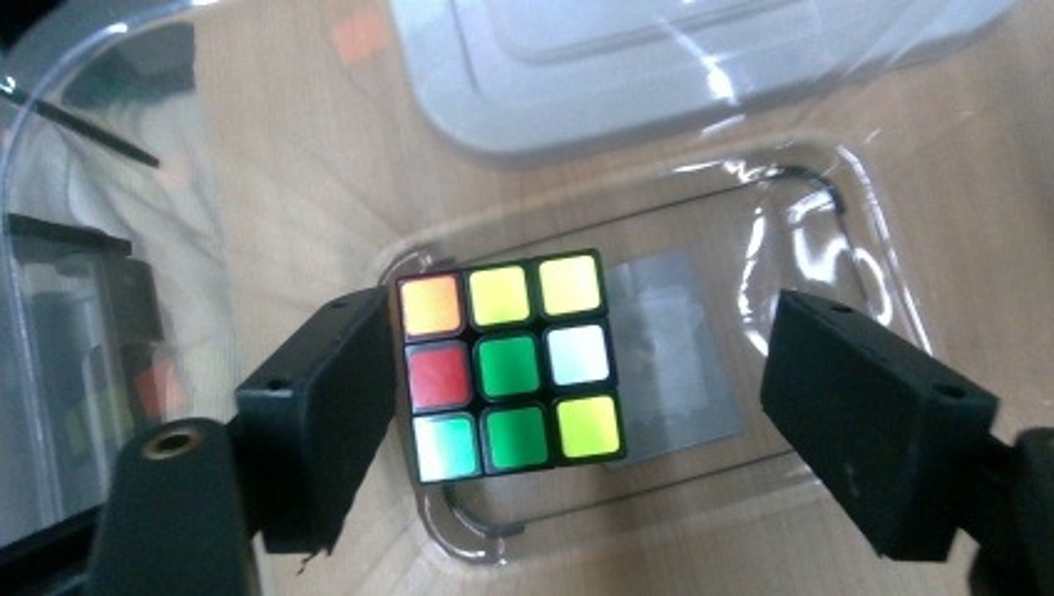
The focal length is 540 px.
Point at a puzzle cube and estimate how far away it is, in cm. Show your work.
Position in the image: (513, 368)
Edge pixels: (496, 264), (521, 471)
Apparent span = sqrt((521 - 496)**2 + (471 - 264)**2) = 209 px
True span ~ 5.5 cm
Depth = focal length * true span / apparent span = 540 * 5.5 / 209 = 14.2 cm
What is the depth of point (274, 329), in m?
0.211
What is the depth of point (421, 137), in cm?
21.6
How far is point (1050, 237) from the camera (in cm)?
20.0
